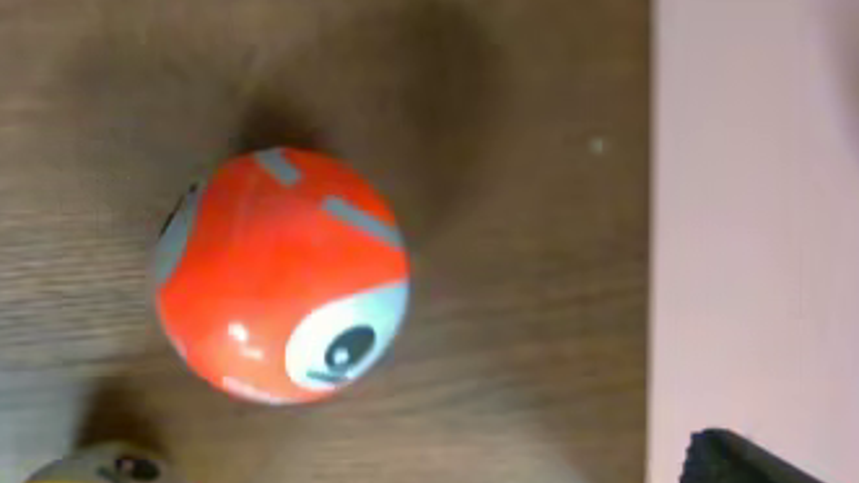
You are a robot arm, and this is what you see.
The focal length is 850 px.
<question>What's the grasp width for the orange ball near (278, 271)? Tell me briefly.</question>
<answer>It's about 2.2 inches across.</answer>
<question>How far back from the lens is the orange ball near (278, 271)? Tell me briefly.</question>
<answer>It's roughly 6.9 inches from the lens.</answer>
